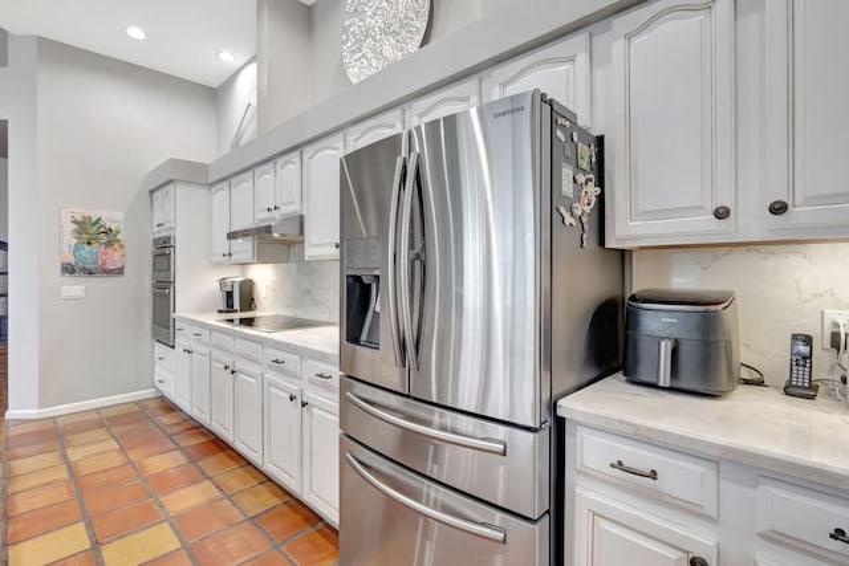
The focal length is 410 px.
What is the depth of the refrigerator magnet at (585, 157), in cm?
130.7
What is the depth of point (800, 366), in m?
1.235
